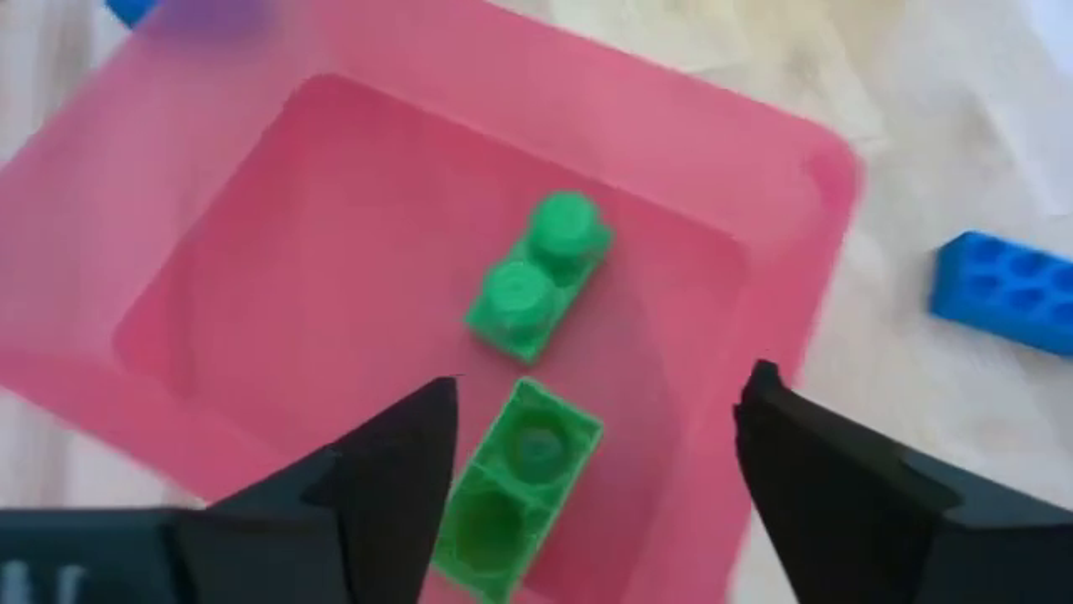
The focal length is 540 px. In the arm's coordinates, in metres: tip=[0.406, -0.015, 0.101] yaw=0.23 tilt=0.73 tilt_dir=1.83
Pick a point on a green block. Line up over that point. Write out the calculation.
Green block: pixel (512, 489)
Spot straight below the gripper: (578, 440)
Gap right in the image ≈ -0.020 m
Gap up in the image ≈ -0.015 m
Image right, in the arm's axes = (cos(yaw), sin(yaw)) = (cos(0.23), sin(0.23)) = (0.974, 0.228)
Image up, in the arm's axes = (-sin(yaw), cos(yaw)) = (-0.228, 0.974)
Move = gap right × image right + gap up × image up = -0.020 × (0.974, 0.228) + (-0.015) × (-0.228, 0.974) = (-0.016, -0.019) m
Goal = tip + move = (0.406, -0.015) + (-0.016, -0.019) = (0.390, -0.034) m
Distance to move = √((-0.016)² + (-0.019)²) = 0.025 m
Lined up to begin with (within 0.02 m)? 0.025 ≥ 0.02, so no
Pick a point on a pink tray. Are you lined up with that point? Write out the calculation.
Pink tray: pixel (270, 198)
Spot straight below the gripper: (578, 440)
Gap right in the image ≈ -0.135 m
Gap up in the image ≈ 0.112 m
Image right, in the arm's axes = (cos(yaw), sin(yaw)) = (cos(0.23), sin(0.23)) = (0.974, 0.228)
Image up, in the arm's axes = (-sin(yaw), cos(yaw)) = (-0.228, 0.974)
Move = gap right × image right + gap up × image up = -0.135 × (0.974, 0.228) + 0.112 × (-0.228, 0.974) = (-0.157, 0.078) m
Goal = tip + move = (0.406, -0.015) + (-0.157, 0.078) = (0.249, 0.063) m
Distance to move = √((-0.157)² + 0.078²) = 0.175 m
Lined up (within 0.02 m)? 0.175 ≥ 0.02, so no
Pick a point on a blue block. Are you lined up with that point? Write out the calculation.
Blue block: pixel (1003, 282)
Spot straight below the gripper: (578, 440)
Gap right in the image ≈ 0.166 m
Gap up in the image ≈ 0.060 m
Image right, in the arm's axes = (cos(yaw), sin(yaw)) = (cos(0.23), sin(0.23)) = (0.974, 0.228)
Image up, in the arm's axes = (-sin(yaw), cos(yaw)) = (-0.228, 0.974)
Move = gap right × image right + gap up × image up = 0.166 × (0.974, 0.228) + 0.060 × (-0.228, 0.974) = (0.148, 0.096) m
Goal = tip + move = (0.406, -0.015) + (0.148, 0.096) = (0.554, 0.081) m
Distance to move = √(0.148² + 0.096²) = 0.176 m
Lined up (within 0.02 m)? 0.176 ≥ 0.02, so no
